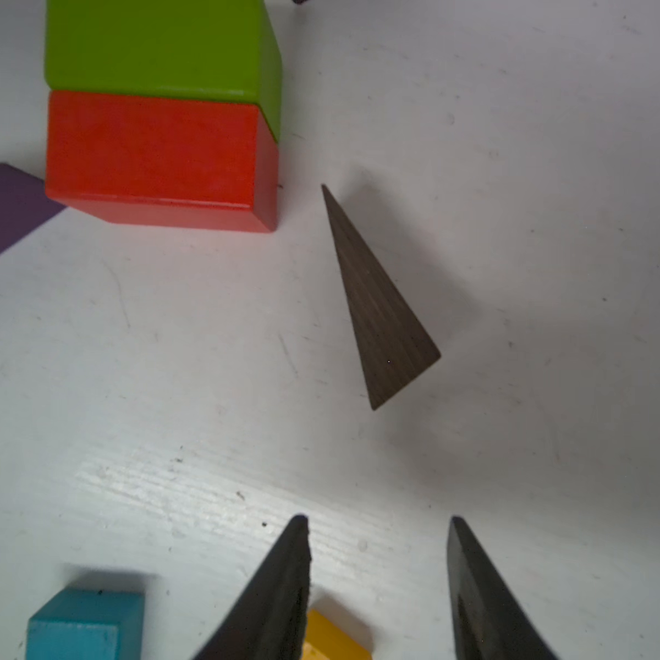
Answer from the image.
How far do you have to raise or lower the gripper, in its own frame, to point straight at the brown wedge at (379, 308)?
Options: 4.0 centimeters down | 4.0 centimeters up
Answer: 4.0 centimeters up
What forward distance along the gripper's pointing direction separates the fingertips from the brown wedge at (379, 308)?
Options: 6.8 centimeters | 4.7 centimeters
Answer: 4.7 centimeters
